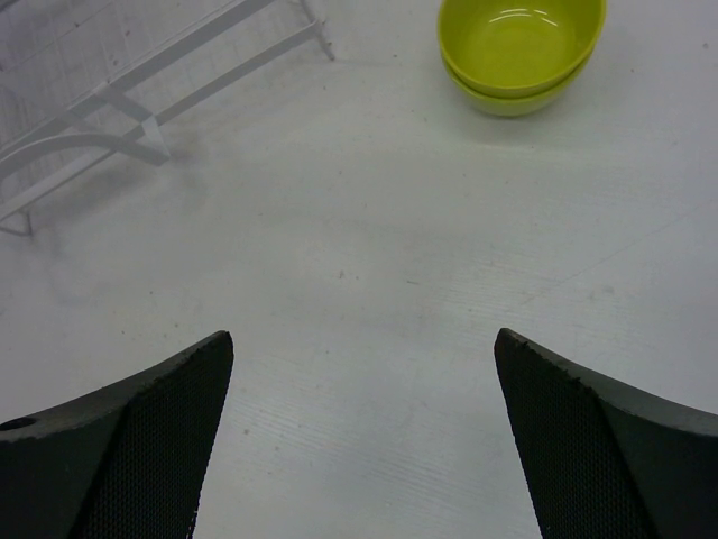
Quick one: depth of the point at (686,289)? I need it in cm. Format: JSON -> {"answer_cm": 31.5}
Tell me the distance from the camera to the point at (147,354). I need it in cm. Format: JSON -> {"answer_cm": 41.7}
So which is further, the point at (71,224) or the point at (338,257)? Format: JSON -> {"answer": "point at (71,224)"}
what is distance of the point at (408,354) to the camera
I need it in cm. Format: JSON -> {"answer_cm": 35.7}
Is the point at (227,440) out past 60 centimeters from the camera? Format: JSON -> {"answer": false}
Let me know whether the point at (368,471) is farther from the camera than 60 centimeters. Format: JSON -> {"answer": false}
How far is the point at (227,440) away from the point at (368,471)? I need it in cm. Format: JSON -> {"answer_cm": 12.8}
